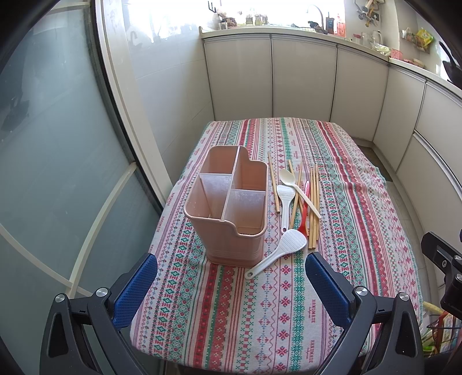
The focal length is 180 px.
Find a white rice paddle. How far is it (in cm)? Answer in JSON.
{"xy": [286, 193], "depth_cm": 38.0}
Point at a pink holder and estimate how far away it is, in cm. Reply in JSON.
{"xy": [227, 202], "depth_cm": 20.6}
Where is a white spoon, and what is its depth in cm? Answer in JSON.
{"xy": [292, 240], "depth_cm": 30.6}
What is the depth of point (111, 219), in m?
0.253
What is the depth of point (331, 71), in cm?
72.1
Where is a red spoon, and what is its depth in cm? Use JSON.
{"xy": [302, 228], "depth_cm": 32.5}
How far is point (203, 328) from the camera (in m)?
0.223
